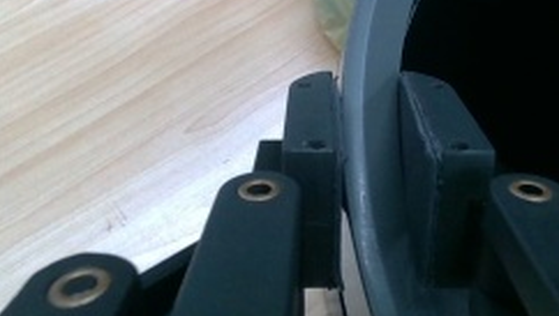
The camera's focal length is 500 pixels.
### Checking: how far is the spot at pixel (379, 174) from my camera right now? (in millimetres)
Close to 95 millimetres.

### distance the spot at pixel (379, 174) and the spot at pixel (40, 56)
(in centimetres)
Somewhere around 38.1 centimetres.

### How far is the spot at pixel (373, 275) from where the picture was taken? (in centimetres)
Estimated at 8.8 centimetres.

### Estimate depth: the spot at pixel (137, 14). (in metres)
It's about 0.420 metres away.

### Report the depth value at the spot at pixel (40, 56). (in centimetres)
Maybe 40.7 centimetres.

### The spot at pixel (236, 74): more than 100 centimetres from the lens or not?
nope

